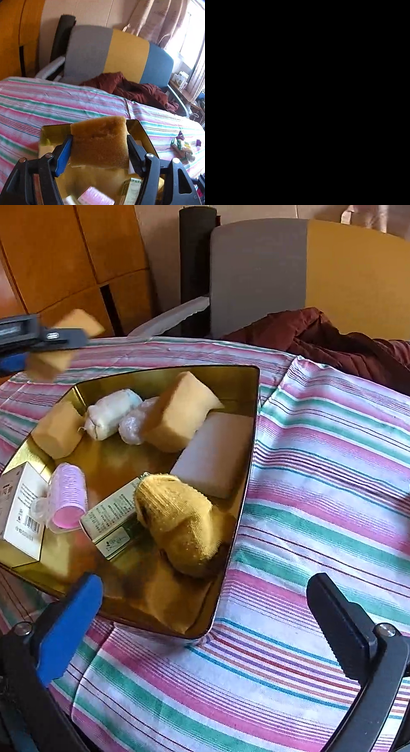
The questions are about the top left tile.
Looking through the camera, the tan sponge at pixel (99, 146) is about 9.2 cm away.
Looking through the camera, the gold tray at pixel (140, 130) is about 26.1 cm away.
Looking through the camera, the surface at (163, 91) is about 96.1 cm away.
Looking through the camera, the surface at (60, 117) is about 28.7 cm away.
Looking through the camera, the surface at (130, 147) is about 8.7 cm away.
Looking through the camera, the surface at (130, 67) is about 84.5 cm away.
